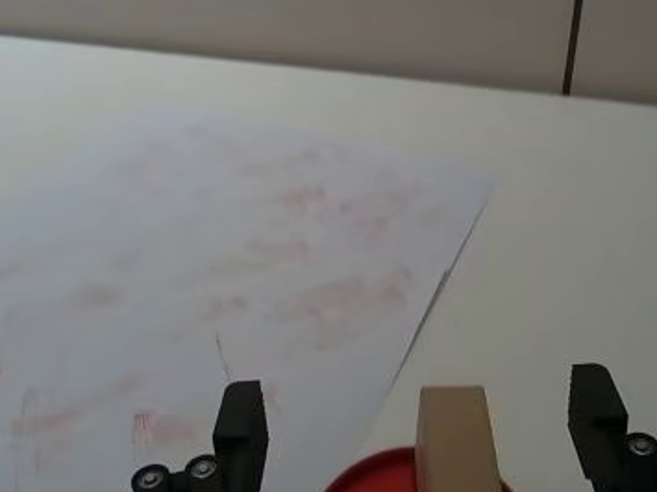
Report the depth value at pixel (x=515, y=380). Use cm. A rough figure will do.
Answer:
27 centimeters
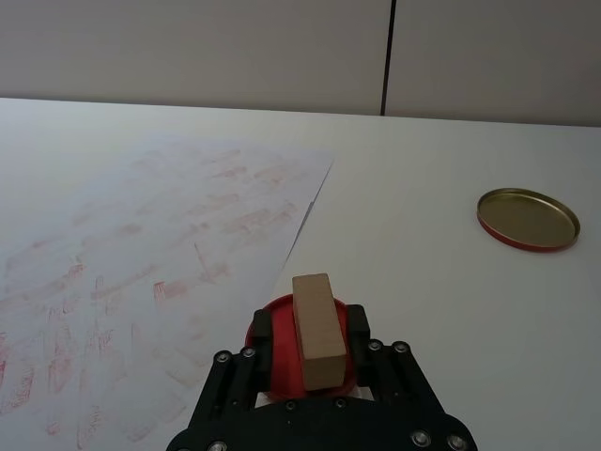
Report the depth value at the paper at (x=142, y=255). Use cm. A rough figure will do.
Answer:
27 centimeters
